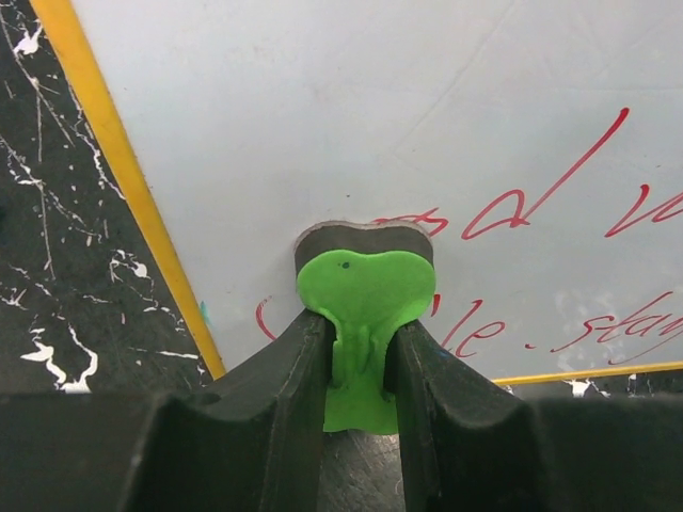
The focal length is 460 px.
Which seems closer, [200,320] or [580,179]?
[580,179]

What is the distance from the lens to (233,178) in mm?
108

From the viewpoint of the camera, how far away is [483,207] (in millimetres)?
122

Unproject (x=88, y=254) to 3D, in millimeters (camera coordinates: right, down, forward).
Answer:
(-120, -1, 225)

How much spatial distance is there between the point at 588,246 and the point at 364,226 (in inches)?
2.90

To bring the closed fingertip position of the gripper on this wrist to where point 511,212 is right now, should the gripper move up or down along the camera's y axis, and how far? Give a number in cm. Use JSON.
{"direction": "up", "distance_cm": 3.1}

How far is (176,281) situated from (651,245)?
147mm

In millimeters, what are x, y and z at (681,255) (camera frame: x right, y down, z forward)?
(114, 0, 147)

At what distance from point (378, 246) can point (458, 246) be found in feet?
0.101

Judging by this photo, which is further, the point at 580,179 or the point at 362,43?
the point at 580,179

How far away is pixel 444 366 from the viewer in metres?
0.092

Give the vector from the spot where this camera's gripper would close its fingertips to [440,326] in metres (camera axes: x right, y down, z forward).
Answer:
(0.031, 0.007, 0.022)

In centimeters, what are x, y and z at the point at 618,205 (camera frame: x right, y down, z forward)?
(7.8, -1.4, 12.6)

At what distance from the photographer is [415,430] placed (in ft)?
0.258

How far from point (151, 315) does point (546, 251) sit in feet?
0.578

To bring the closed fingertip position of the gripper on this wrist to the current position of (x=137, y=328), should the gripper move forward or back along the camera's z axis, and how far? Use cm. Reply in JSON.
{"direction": "forward", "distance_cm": 7.1}

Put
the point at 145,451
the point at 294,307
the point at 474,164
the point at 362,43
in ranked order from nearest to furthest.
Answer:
the point at 145,451 < the point at 362,43 < the point at 474,164 < the point at 294,307

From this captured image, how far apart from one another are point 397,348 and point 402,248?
26 millimetres

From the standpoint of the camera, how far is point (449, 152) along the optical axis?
0.354ft

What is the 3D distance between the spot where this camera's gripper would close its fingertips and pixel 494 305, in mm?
51

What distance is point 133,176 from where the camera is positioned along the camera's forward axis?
0.346 feet

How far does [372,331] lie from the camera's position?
0.125m

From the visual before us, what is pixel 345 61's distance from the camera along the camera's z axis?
0.091 m

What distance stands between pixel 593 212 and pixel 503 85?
0.055 metres

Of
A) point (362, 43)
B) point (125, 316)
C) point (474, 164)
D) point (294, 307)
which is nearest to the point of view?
point (362, 43)

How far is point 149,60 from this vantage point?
0.088 m

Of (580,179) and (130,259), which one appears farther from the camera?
(130,259)
